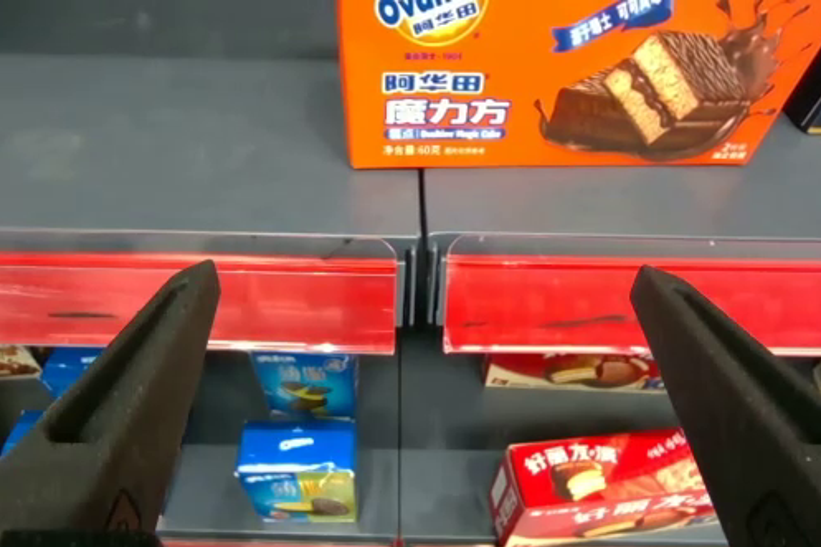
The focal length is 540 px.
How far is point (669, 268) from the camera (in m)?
0.206
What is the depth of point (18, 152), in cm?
24.3
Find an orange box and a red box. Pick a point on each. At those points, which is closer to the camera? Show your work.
Orange box: at (489, 83), depth ≈ 20.4 cm
Red box: at (603, 486), depth ≈ 45.2 cm
Comparison: 20.4 < 45.2
Answer: orange box
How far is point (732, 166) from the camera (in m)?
0.236
